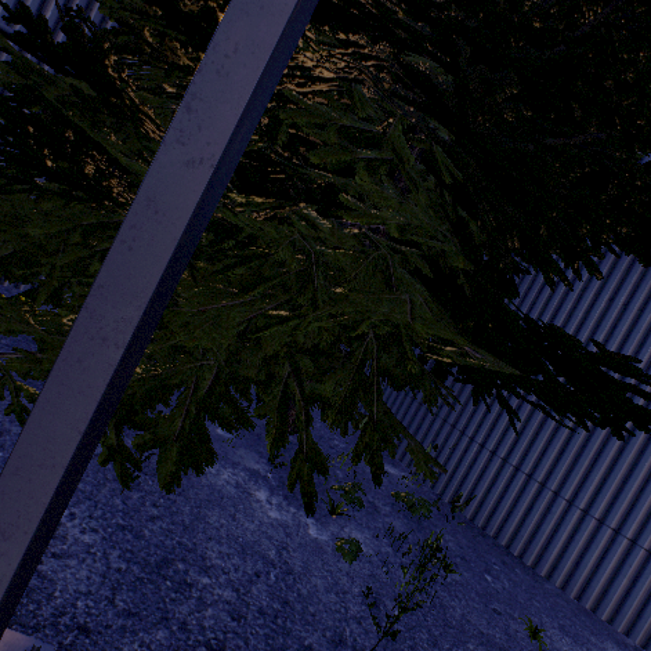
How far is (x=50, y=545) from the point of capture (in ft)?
8.12

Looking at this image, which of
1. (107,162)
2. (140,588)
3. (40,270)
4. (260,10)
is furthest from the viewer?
(40,270)

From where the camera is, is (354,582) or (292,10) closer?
(292,10)

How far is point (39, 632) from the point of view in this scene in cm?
200

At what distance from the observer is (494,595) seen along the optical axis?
13.9 feet

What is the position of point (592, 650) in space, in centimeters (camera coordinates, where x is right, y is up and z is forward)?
(263, -320, 407)

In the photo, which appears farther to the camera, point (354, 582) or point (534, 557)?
point (534, 557)

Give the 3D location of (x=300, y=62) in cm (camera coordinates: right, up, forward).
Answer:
(-17, 188, 325)

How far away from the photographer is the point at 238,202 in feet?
15.5

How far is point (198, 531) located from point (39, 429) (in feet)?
6.58

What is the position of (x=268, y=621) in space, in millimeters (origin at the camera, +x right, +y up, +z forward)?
(-331, -1768, 2628)

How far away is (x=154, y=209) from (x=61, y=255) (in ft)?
11.1

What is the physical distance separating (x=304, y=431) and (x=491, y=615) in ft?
7.78

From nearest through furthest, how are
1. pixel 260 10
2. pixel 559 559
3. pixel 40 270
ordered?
pixel 260 10
pixel 40 270
pixel 559 559

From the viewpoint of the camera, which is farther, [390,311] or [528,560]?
[528,560]

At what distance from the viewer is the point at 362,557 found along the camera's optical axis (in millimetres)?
3785

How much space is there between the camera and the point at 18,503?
148cm

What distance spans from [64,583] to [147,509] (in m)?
0.84

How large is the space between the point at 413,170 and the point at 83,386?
13.6 ft

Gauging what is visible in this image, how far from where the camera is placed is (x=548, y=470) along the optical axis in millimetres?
5566

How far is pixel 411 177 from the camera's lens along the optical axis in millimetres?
4292

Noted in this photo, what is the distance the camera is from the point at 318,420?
7131 mm

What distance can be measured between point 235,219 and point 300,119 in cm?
95
